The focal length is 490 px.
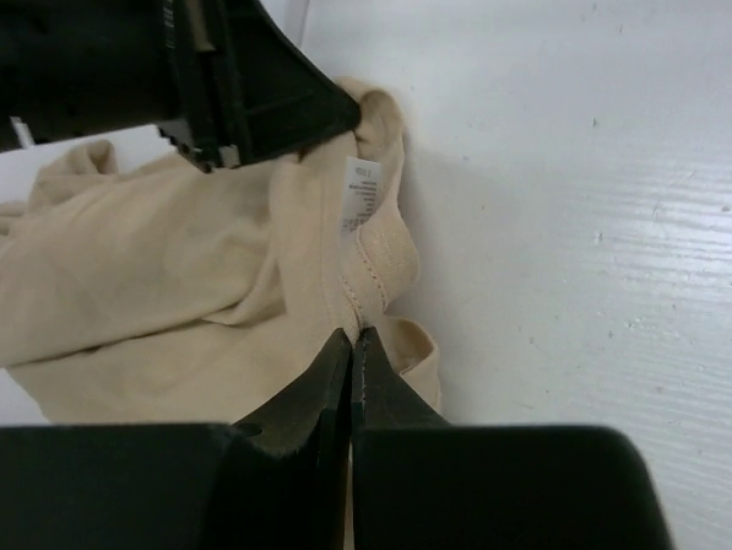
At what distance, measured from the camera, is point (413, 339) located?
0.662 ft

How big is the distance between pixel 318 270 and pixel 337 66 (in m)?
0.15

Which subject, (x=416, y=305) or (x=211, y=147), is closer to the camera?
(x=211, y=147)

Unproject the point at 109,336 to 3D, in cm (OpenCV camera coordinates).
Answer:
(-16.6, 4.0, 31.4)

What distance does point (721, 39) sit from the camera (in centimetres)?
19.2

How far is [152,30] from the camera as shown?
7.10 inches

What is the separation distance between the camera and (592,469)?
3.1cm

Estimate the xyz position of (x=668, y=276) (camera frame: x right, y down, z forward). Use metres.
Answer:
(0.118, 0.001, 0.186)

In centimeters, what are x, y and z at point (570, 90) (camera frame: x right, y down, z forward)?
(9.4, -8.5, 22.0)

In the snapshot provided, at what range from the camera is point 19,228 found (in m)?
0.35

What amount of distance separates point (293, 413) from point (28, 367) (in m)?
0.35

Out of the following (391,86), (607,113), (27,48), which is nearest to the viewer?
(27,48)

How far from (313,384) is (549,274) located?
0.14 m

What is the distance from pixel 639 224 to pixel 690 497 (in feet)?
0.34

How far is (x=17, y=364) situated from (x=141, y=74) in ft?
0.87

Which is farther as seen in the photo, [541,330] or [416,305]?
[416,305]

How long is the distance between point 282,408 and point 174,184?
259mm

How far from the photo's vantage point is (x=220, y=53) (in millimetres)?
191

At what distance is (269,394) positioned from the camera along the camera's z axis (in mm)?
254

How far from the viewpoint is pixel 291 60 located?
0.741 ft

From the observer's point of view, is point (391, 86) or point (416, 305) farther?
point (391, 86)

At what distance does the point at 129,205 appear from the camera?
1.049 feet

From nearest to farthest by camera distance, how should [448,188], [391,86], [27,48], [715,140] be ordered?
1. [27,48]
2. [715,140]
3. [448,188]
4. [391,86]
